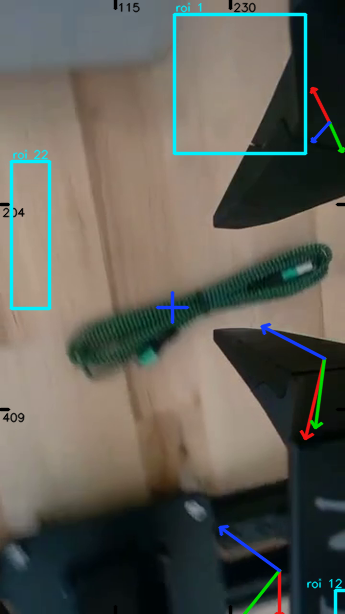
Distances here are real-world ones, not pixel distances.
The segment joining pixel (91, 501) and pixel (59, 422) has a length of 6.0 centimetres.
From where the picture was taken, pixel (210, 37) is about 18.1 centimetres away.
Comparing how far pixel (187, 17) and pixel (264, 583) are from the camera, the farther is pixel (264, 583).
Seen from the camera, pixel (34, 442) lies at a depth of 19.6 centimetres.
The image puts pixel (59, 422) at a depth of 19.7 centimetres.
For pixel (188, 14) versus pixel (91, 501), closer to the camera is pixel (188, 14).
